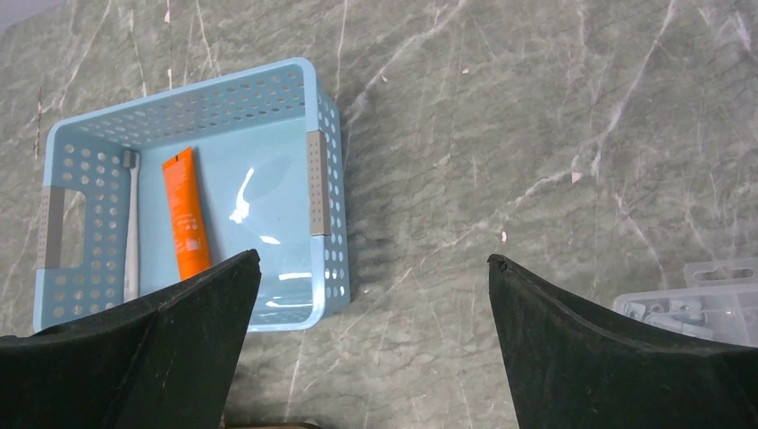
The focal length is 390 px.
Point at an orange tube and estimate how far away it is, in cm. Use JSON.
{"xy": [190, 240], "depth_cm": 38.1}
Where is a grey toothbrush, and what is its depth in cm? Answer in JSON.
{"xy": [130, 155], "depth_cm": 43.8}
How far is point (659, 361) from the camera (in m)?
0.055
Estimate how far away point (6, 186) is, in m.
0.519
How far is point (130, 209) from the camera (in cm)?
43.8
